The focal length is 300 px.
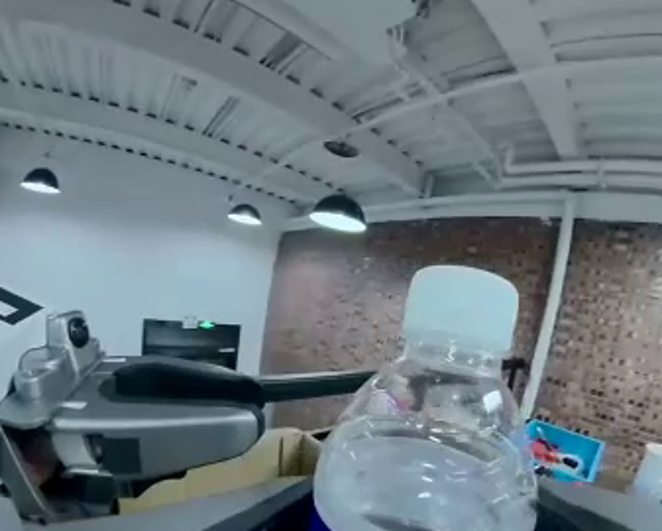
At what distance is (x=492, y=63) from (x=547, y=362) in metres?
2.406

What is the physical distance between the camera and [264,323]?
6542 millimetres

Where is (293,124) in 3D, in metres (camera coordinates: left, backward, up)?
(0.450, -3.349, 1.553)

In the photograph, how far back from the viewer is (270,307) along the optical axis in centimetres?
643.0

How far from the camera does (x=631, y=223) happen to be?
1698 millimetres

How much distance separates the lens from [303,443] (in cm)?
39.3

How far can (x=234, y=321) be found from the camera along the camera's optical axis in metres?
6.193

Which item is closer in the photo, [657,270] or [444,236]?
[657,270]

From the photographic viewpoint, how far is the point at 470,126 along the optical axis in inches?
82.73

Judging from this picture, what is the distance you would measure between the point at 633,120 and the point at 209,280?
644.6cm

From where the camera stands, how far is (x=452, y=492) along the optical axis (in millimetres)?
47

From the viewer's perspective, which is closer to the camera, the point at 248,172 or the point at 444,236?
the point at 444,236

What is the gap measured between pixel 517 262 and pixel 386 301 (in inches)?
69.01

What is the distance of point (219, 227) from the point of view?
5.879m

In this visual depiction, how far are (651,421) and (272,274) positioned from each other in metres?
6.543

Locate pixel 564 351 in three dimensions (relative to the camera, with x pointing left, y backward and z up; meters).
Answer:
(-1.960, -1.921, -0.659)

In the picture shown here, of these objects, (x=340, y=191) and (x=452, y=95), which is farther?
(x=340, y=191)

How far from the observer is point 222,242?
5948mm

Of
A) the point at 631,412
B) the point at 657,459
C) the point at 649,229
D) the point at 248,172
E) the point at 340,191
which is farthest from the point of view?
the point at 340,191

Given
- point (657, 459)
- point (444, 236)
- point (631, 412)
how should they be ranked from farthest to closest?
1. point (444, 236)
2. point (631, 412)
3. point (657, 459)

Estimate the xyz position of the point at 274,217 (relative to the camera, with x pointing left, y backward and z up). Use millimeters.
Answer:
(1182, -6418, 1000)

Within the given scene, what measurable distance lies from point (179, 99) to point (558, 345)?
4.495m

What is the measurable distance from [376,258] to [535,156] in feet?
7.688
